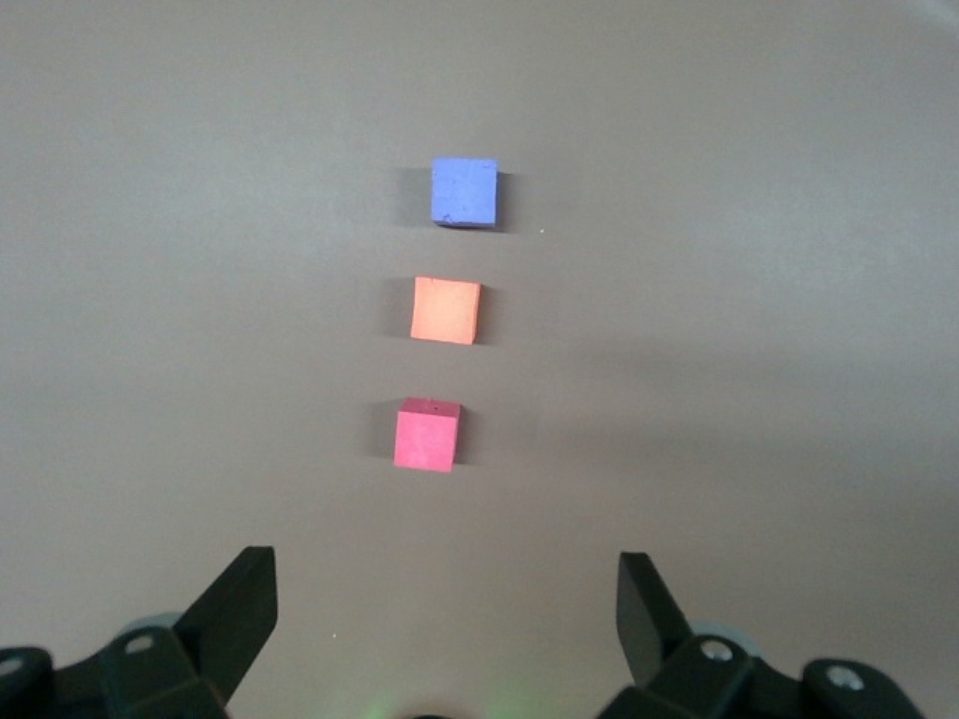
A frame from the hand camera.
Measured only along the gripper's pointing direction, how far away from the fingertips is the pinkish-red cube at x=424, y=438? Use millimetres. 427 mm.
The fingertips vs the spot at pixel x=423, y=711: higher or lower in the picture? In the picture, the fingertips appear higher than the spot at pixel x=423, y=711.
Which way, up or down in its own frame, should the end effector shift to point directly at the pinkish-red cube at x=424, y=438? It's down in the gripper's frame.
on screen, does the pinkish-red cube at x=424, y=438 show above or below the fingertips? In the picture, the pinkish-red cube at x=424, y=438 is above the fingertips.
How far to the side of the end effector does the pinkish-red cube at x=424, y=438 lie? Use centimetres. 5.1 cm left, roughly.
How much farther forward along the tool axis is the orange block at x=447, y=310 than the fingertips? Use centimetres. Close to 42.2 cm.
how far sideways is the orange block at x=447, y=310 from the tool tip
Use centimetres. I'd say 2.7 cm left.
